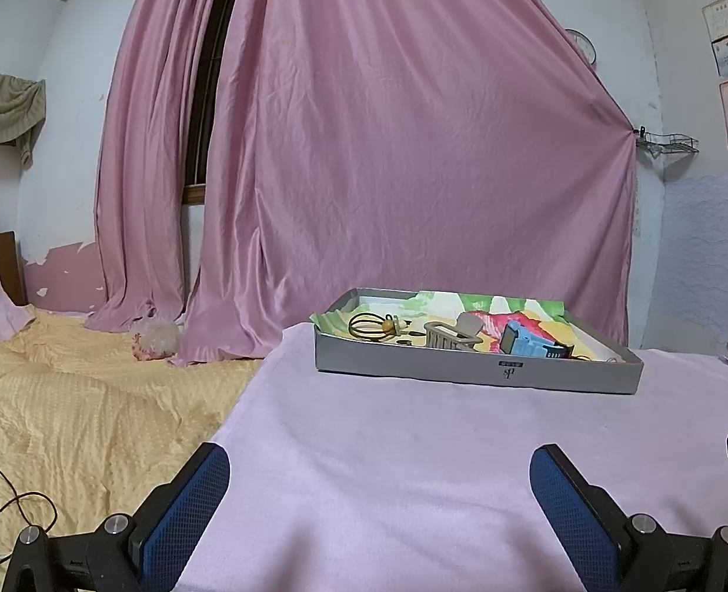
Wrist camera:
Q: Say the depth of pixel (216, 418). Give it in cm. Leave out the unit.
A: 67.5
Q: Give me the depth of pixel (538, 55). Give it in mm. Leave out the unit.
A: 999
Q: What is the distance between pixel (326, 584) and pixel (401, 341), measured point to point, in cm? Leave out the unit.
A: 31.6
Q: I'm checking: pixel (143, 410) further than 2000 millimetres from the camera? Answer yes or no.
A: No.
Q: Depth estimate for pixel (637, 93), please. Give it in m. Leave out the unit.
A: 1.058
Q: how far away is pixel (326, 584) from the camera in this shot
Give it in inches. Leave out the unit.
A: 4.5
